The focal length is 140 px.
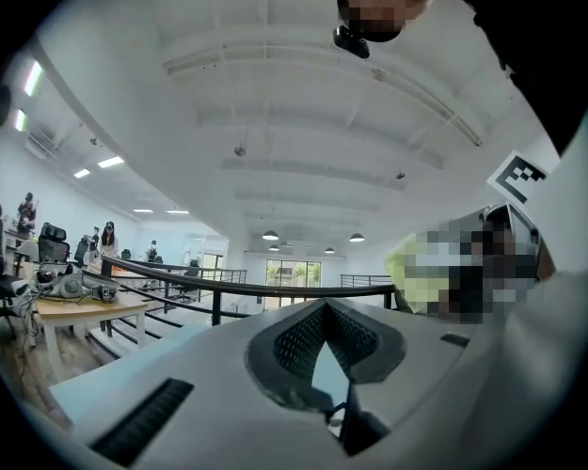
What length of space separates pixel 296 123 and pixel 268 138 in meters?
0.770

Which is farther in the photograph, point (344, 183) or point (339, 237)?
point (339, 237)

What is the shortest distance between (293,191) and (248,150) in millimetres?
2002

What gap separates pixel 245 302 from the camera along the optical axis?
6857 mm

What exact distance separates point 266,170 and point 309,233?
4156 millimetres

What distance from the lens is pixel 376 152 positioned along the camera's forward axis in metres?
2.761

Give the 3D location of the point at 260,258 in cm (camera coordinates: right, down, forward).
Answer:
(-168.1, 115.6, 681.5)

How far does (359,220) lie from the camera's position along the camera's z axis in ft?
20.228

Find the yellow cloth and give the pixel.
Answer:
(408, 273)

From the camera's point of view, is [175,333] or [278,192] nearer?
[175,333]

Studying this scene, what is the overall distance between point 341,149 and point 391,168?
1.611 m

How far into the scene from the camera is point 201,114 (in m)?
1.821

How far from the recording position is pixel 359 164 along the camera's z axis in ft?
10.714

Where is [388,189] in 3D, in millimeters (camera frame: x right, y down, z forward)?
(3084, -1468, 3972)

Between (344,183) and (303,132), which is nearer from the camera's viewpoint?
(303,132)

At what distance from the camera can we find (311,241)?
705.5 centimetres

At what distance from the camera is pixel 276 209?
18.424ft

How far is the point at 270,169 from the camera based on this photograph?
3.490 m
